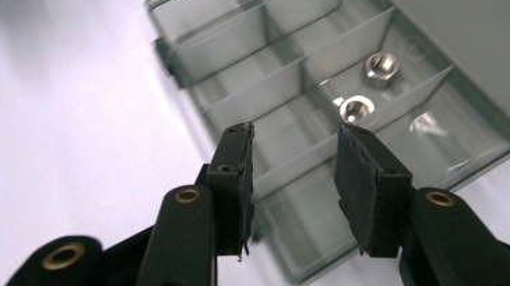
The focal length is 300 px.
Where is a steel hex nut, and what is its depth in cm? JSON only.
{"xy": [382, 65], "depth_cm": 20.3}
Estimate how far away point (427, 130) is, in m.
0.188
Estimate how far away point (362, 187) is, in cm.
8.2
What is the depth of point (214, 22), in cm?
23.9
